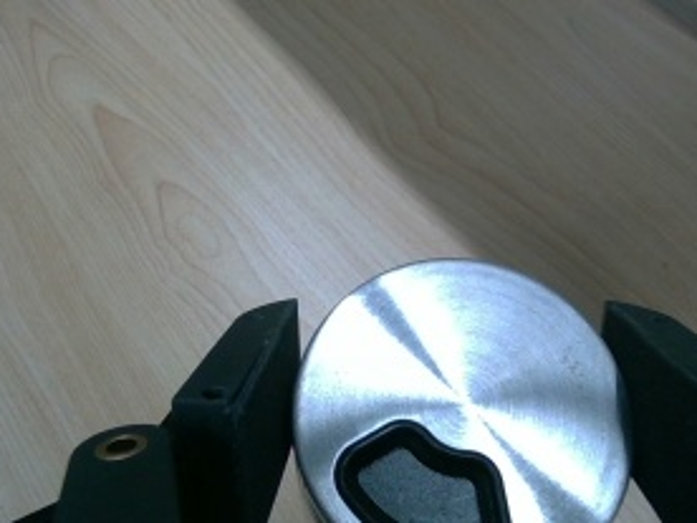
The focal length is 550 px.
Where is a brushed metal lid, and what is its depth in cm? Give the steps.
Pixel: (463, 440)
Edges: (296, 429), (625, 429)
Size in pixels = 625 - 296 = 329 px
True size ≈ 5.1 cm
Distance from the camera = focal length × true size / size in pixels = 550 × 5.1 / 329 = 8.5 cm
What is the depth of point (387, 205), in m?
0.325
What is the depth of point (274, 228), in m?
0.311
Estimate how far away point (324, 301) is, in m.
0.291
